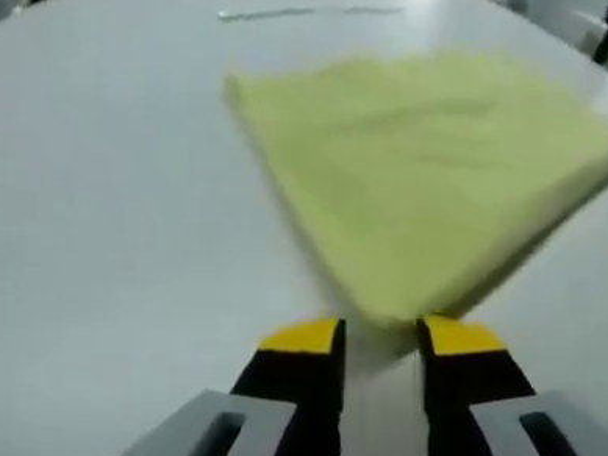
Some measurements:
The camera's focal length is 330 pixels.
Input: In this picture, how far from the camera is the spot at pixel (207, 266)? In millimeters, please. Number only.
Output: 155
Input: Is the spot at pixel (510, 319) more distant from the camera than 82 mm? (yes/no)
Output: yes
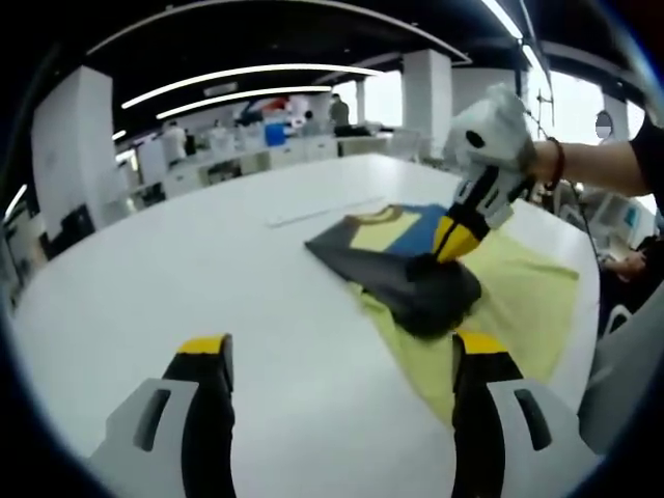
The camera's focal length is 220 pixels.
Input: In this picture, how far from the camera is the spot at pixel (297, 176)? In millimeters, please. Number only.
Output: 797
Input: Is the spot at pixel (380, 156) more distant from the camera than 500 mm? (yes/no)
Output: yes
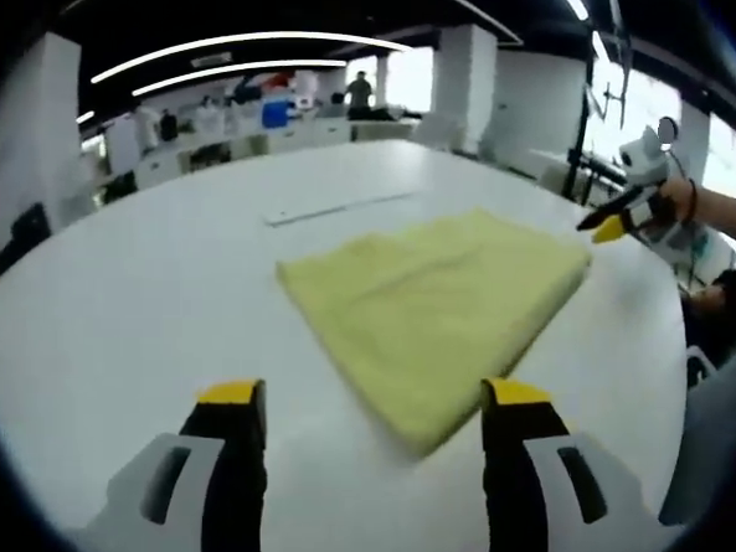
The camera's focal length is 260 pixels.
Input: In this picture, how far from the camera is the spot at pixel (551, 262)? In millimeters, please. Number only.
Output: 298
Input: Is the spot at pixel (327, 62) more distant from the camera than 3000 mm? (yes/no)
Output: yes
